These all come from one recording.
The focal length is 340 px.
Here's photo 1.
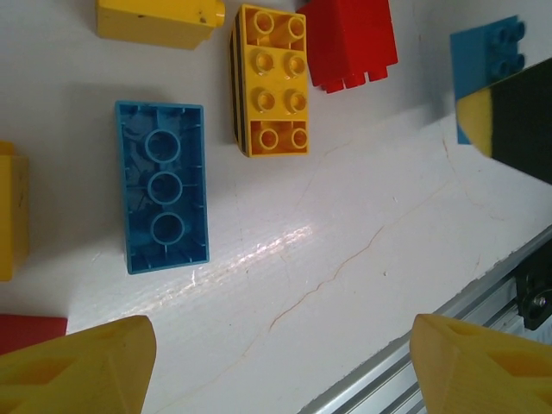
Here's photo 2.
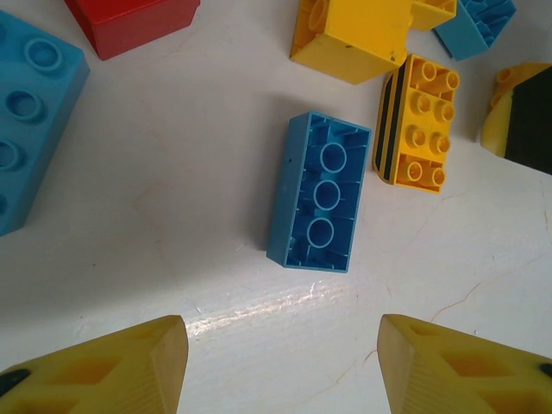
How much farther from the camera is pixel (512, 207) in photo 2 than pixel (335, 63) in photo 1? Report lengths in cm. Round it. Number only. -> 6
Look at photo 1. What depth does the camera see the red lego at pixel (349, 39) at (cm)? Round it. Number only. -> 15
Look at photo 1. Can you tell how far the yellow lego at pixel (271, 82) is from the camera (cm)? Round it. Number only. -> 15
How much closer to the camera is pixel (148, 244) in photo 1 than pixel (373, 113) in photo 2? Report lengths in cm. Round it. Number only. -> 4
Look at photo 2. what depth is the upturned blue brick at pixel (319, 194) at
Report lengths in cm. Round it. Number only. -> 15
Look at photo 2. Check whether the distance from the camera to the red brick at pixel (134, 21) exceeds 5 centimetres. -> yep
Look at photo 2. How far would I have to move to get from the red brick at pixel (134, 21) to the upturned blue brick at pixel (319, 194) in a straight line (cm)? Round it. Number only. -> 9
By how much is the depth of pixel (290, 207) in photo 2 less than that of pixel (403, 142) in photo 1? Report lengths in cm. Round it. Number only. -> 8
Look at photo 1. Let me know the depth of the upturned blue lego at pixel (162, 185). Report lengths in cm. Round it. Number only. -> 13
